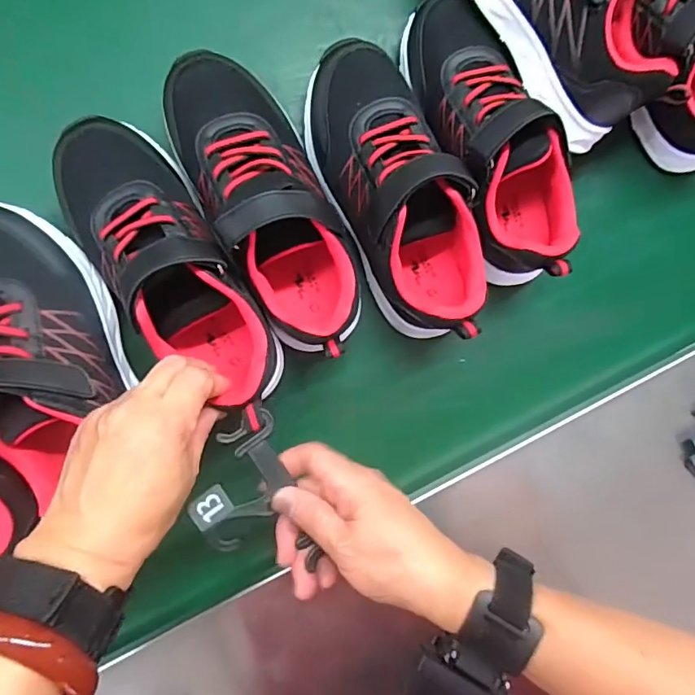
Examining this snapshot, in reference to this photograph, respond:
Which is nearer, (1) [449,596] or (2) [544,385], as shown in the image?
(1) [449,596]

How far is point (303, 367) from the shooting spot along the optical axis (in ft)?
1.28

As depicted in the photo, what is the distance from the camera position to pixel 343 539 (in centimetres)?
28.5

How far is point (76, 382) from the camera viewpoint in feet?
1.00

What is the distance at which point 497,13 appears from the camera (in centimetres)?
34.4

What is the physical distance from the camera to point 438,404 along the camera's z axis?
1.317ft

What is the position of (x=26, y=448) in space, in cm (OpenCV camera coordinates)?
(-20.0, 6.3, 31.7)

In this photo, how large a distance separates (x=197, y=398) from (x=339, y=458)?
9.3 cm

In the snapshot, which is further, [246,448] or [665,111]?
[665,111]

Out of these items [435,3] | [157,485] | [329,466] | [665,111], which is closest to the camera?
[157,485]

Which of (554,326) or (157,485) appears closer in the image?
(157,485)

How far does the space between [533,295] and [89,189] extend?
1.111 ft

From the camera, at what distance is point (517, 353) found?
42.0 cm

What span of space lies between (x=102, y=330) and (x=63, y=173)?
101mm

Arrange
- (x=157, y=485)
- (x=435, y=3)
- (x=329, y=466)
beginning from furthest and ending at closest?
(x=435, y=3) → (x=329, y=466) → (x=157, y=485)

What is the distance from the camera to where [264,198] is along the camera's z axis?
30.0 cm

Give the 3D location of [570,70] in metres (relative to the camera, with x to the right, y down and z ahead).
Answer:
(0.148, -0.185, 0.339)

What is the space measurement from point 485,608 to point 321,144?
306mm

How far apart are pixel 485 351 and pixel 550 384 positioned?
6.8cm

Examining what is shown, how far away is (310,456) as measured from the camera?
0.31m

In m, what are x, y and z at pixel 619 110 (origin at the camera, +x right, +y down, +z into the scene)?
(0.188, -0.164, 0.350)

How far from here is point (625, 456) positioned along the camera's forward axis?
2.189 feet

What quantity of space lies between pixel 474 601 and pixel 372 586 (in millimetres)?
55
